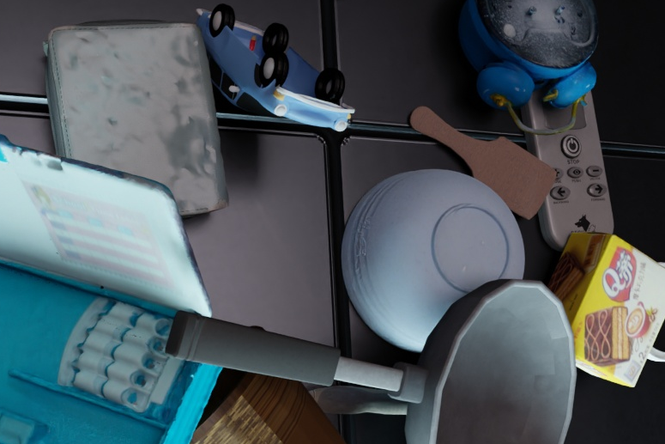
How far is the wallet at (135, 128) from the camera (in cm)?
51.8
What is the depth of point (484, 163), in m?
0.657
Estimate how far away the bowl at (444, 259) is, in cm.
60.4
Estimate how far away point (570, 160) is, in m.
0.698
